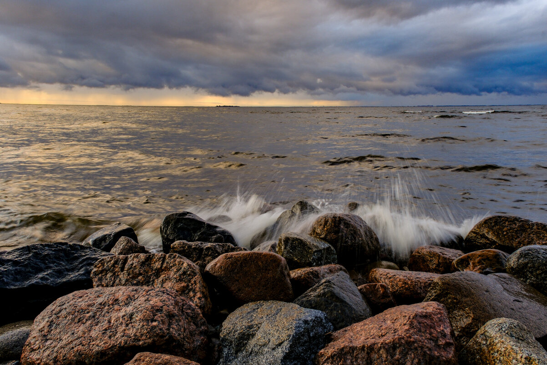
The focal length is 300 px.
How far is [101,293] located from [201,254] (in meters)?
1.35

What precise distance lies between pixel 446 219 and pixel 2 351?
286 inches

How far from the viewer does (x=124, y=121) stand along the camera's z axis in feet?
133

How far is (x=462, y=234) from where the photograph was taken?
5.59 meters

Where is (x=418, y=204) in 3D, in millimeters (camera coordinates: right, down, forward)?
(3776, 567, 7750)

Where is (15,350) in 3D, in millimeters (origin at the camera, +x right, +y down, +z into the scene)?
(-1932, 1253, 2232)

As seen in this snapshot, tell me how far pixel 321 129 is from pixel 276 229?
2369 cm

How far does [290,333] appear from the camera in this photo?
201 centimetres

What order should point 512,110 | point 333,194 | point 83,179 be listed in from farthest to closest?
point 512,110
point 83,179
point 333,194

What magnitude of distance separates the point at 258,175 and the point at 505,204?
7479mm

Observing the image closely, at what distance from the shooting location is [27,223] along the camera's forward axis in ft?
21.6

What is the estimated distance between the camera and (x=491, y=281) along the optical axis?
2.84 metres

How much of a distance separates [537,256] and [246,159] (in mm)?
12051

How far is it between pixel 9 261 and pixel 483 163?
47.1 ft

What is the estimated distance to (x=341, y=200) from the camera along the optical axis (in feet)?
26.7

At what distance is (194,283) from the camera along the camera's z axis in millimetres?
2744

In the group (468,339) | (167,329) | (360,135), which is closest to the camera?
(167,329)

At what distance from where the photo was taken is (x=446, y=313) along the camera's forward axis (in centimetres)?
209

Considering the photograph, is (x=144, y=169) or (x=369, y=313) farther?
(x=144, y=169)

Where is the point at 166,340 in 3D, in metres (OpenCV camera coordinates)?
(-0.71, 1.04, 1.97)

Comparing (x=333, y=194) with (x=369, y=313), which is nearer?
(x=369, y=313)

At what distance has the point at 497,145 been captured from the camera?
16.2 m

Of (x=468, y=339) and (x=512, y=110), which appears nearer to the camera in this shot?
(x=468, y=339)
